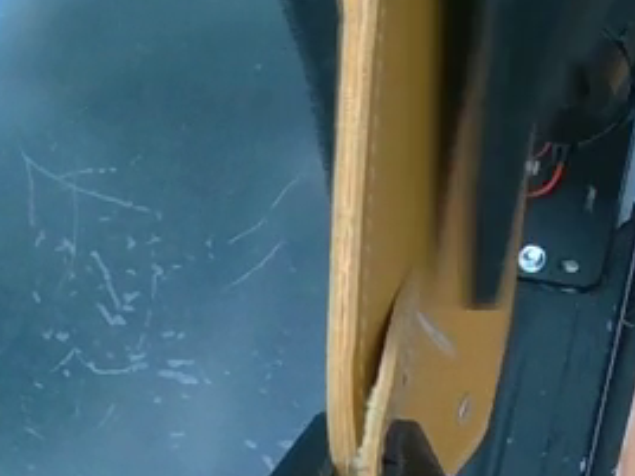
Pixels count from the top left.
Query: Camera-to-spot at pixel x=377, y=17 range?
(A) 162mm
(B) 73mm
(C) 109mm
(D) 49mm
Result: (C)
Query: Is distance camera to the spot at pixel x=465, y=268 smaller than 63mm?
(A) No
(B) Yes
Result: (A)
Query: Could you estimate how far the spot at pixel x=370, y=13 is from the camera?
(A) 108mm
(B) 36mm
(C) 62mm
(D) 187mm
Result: (A)
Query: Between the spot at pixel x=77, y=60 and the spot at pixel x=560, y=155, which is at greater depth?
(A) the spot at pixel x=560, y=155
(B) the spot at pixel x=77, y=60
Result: (B)
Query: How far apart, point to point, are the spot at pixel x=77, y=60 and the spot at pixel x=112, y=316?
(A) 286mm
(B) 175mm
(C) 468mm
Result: (B)
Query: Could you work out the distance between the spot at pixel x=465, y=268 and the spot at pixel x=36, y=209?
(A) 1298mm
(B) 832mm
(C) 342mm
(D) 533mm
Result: (D)
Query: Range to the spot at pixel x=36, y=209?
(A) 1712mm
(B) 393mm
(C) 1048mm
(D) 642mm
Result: (D)
